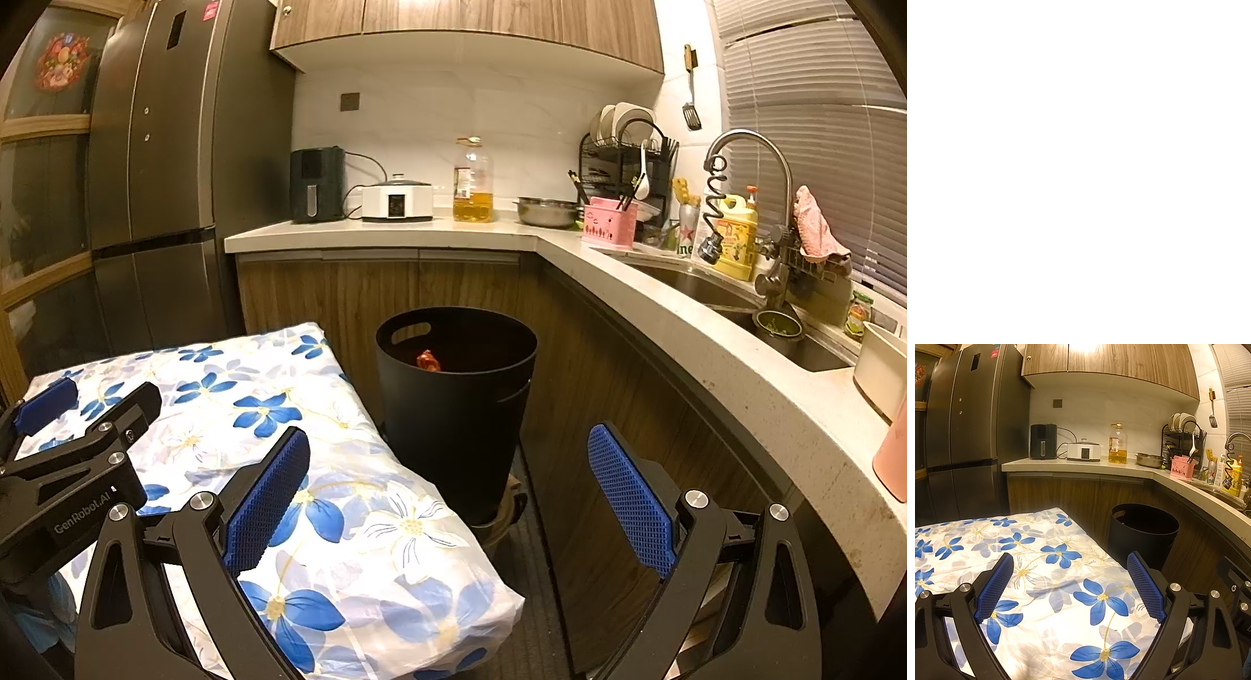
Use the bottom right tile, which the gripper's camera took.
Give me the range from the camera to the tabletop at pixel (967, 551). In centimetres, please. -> 32.9 cm
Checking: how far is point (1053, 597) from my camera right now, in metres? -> 0.263 m
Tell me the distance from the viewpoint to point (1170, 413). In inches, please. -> 48.6 in
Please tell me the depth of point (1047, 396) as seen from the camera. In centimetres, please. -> 120.0 cm
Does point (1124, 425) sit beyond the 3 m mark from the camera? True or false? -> false
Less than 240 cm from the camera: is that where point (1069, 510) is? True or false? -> true
